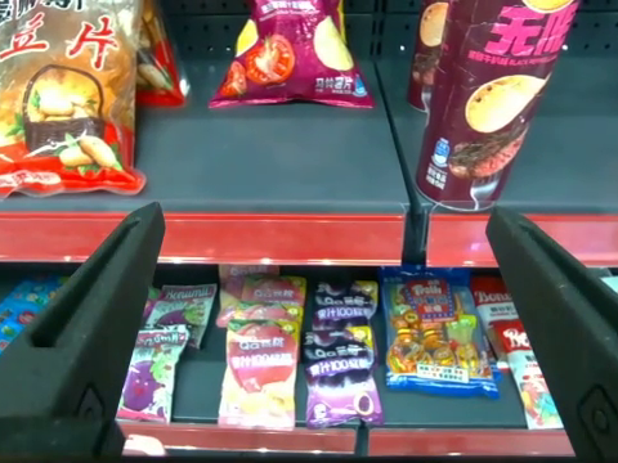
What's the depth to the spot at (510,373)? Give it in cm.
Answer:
about 65.4 centimeters
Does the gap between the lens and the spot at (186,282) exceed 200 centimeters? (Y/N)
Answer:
N
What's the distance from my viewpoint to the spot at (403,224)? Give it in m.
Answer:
about 0.302 meters
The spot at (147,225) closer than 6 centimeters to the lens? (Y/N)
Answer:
N
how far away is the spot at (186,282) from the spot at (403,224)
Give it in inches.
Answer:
about 22.9 inches
